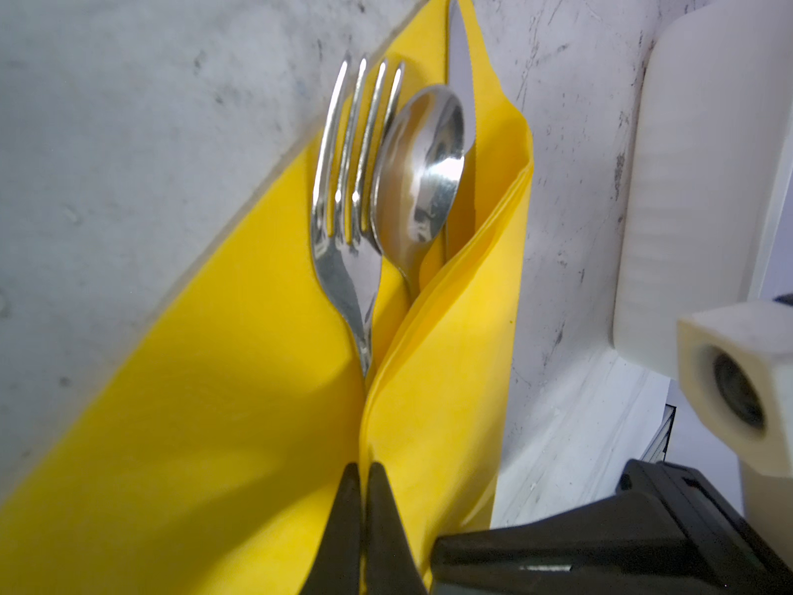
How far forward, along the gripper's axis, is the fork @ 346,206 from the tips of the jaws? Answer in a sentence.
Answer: The forward distance from the fingertips along the gripper's pointing direction to the fork @ 346,206 is 2.9 cm.
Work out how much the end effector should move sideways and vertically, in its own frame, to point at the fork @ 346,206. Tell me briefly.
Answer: The gripper should go 0.4 cm left and 6.7 cm up.
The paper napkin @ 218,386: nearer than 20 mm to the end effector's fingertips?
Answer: nope
